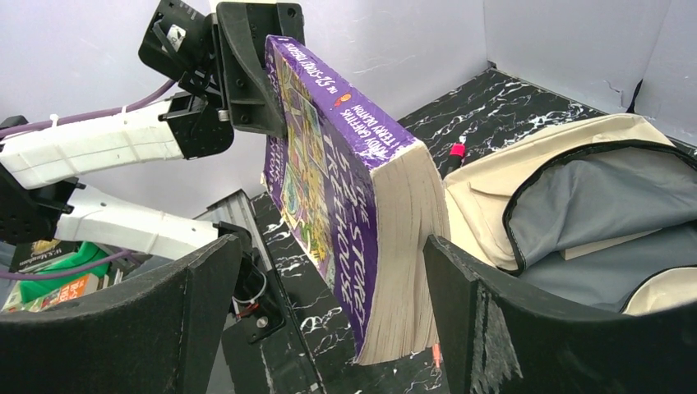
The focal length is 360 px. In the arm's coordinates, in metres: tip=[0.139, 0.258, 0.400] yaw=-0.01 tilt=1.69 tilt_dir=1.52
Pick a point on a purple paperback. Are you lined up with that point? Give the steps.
Purple paperback: pixel (344, 139)
Spot straight below the gripper: (356, 289)
Error right in the picture ~ 0.017 m (measured parallel to the ground, though from here the point appears left of the landing spot)
Error up in the picture ~ 0.023 m
Picture right, in the arm's axes = (cos(yaw), sin(yaw)) = (cos(-0.01), sin(-0.01)) = (1.000, -0.010)
Picture up, in the arm's axes = (-sin(yaw), cos(yaw)) = (0.010, 1.000)
Move = error right * picture right + error up * picture up = 0.017 * (1.000, -0.010) + 0.023 * (0.010, 1.000) = (0.017, 0.023) m
Goal = tip + move = (0.139, 0.258) + (0.017, 0.023) = (0.156, 0.281) m
Distance to move = sqrt(0.017**2 + 0.023**2) = 0.029 m
Lined up (within 0.02 m)? 0.029 >= 0.02, so no
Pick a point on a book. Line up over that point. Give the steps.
Book: pixel (352, 178)
Spot straight below the gripper: (356, 289)
Error right in the picture ~ 0.015 m
Error up in the picture ~ 0.017 m
Picture right, in the arm's axes = (cos(yaw), sin(yaw)) = (cos(-0.01), sin(-0.01)) = (1.000, -0.010)
Picture up, in the arm's axes = (-sin(yaw), cos(yaw)) = (0.010, 1.000)
Move = error right * picture right + error up * picture up = 0.015 * (1.000, -0.010) + 0.017 * (0.010, 1.000) = (0.015, 0.017) m
Goal = tip + move = (0.139, 0.258) + (0.015, 0.017) = (0.154, 0.275) m
Distance to move = sqrt(0.015**2 + 0.017**2) = 0.023 m
Lined up before the move (within 0.02 m)? 0.023 >= 0.02, so no
